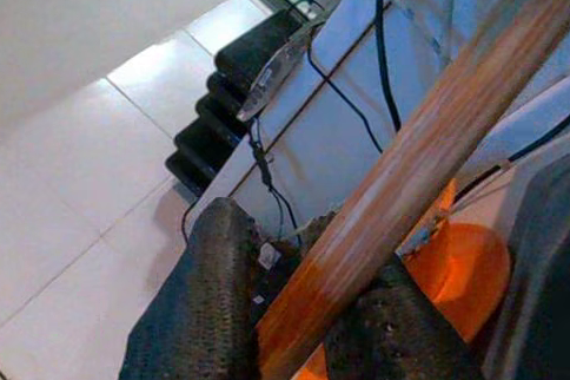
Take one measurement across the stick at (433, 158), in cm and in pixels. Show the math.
Actual size: about 1.1 cm
Opposite edges: (400, 131), (453, 174)
Apparent size = sqrt((453 - 400)^2 + (174 - 131)^2) = 68 px
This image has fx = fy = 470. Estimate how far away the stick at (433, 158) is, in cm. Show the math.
Distance from the camera = focal length * actual size / apparent size = 470 * 1.1 / 68 = 7.6 cm
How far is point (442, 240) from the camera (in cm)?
37.6
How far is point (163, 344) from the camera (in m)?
0.062
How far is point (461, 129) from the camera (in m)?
0.075
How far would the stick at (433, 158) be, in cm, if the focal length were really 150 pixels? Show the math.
Distance from the camera = focal length * actual size / apparent size = 150 * 1.1 / 68 = 2.4 cm
